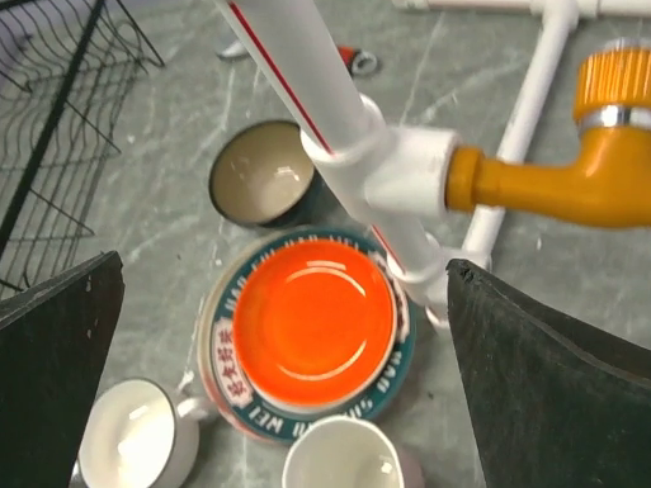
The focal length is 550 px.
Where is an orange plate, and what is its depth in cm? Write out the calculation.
Position in the image: (316, 309)
Endpoints: (288, 246), (340, 401)
Size in the image = √((340 - 288)² + (401 - 246)²) = 163 px
Physical size ≈ 15.1 cm
Distance from the camera = focal length · physical size / size in the image = 550 · 15.1 / 163 = 51.0 cm
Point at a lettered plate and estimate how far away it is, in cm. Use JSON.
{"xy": [263, 421], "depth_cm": 48.3}
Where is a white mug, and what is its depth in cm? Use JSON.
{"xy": [140, 436], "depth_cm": 53.5}
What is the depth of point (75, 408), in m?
0.12
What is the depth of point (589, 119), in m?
0.21
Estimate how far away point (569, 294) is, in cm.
46.5
